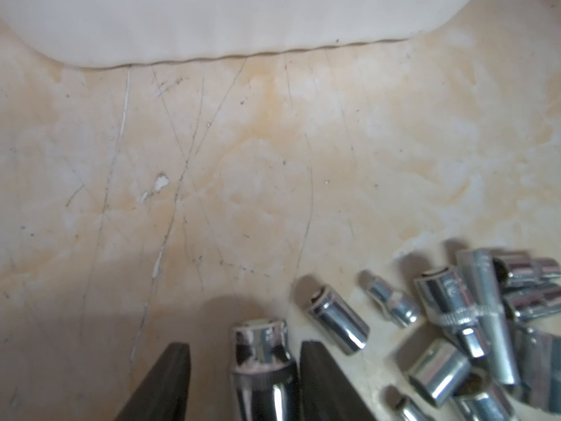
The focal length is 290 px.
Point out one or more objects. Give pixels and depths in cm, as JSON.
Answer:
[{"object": "socket", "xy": [262, 384], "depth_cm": 9.3}]

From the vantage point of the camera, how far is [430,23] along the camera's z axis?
14.4 cm

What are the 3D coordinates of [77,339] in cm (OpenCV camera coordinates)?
(-7.6, 4.5, 10.1)

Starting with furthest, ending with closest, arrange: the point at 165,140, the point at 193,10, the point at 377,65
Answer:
the point at 377,65, the point at 165,140, the point at 193,10

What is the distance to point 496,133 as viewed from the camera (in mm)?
158

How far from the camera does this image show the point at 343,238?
13.0cm

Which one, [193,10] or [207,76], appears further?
[207,76]

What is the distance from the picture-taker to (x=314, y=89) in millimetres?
143

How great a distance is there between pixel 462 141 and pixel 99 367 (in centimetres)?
18.3

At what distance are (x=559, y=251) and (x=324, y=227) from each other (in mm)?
110

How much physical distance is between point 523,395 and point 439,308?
0.044 meters

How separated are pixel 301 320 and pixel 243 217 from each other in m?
0.045

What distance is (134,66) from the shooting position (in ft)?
0.413

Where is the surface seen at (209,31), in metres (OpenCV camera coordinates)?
(-0.029, -0.067, 0.110)

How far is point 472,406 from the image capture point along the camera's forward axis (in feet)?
0.382

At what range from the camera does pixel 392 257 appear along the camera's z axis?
0.438 ft

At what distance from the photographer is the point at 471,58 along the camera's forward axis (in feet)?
0.543

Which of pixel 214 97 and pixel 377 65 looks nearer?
pixel 214 97
